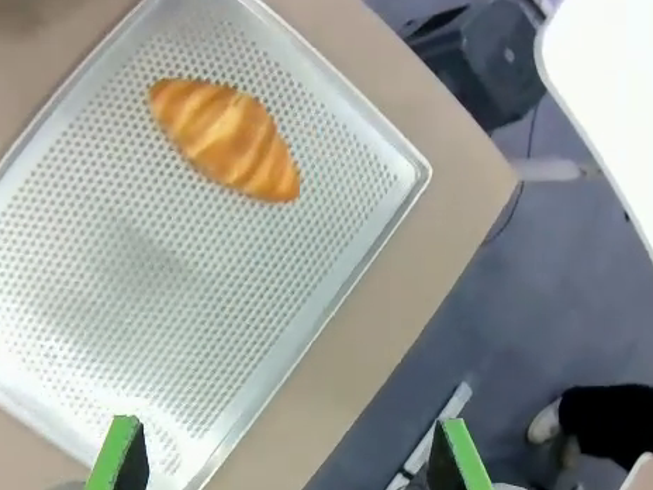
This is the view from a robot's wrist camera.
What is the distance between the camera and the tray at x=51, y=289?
approx. 37.1 cm
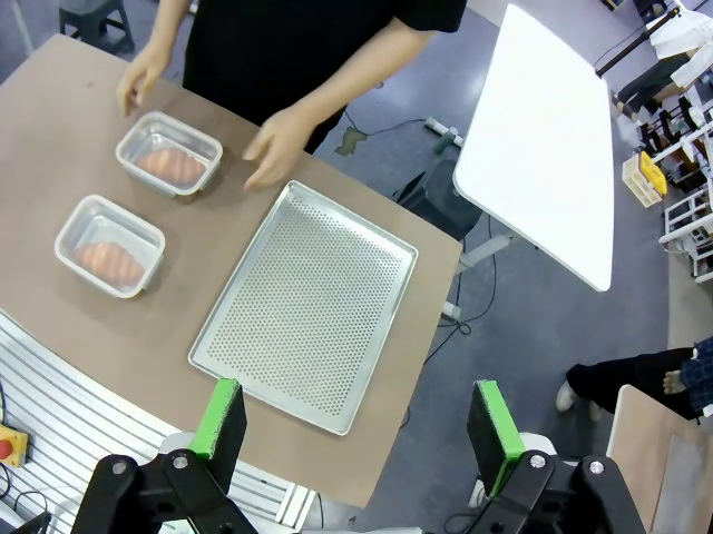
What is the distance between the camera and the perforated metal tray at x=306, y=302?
approx. 73.6 cm
